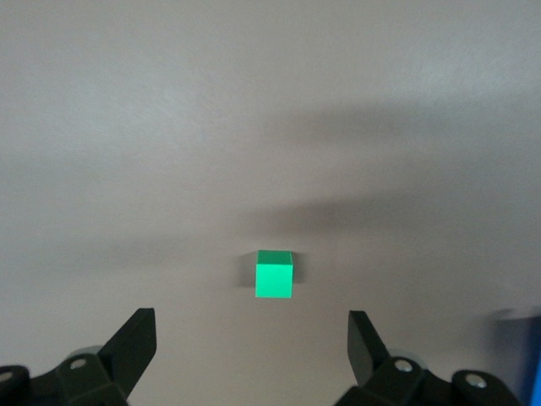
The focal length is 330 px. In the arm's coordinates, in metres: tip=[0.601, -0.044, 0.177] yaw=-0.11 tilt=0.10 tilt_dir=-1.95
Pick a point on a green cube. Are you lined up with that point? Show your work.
Green cube: pixel (275, 264)
Going straight down, the gripper lands at: (267, 236)
Gap right in the image ≈ 0.008 m
Gap up in the image ≈ -0.018 m
Image right, in the arm's axes = (cos(yaw), sin(yaw)) = (cos(-0.11), sin(-0.11)) = (0.994, -0.110)
Image up, in the arm's axes = (-sin(yaw), cos(yaw)) = (0.110, 0.994)
Move = gap right × image right + gap up × image up = 0.008 × (0.994, -0.110) + (-0.018) × (0.110, 0.994) = (0.006, -0.019) m
New position = tip + move = (0.601, -0.044) + (0.006, -0.019) = (0.607, -0.063) m
Distance to move = √(0.006² + (-0.019)²) = 0.01992 m
Lined up (within 0.02 m)? 0.01992 < 0.02, so yes
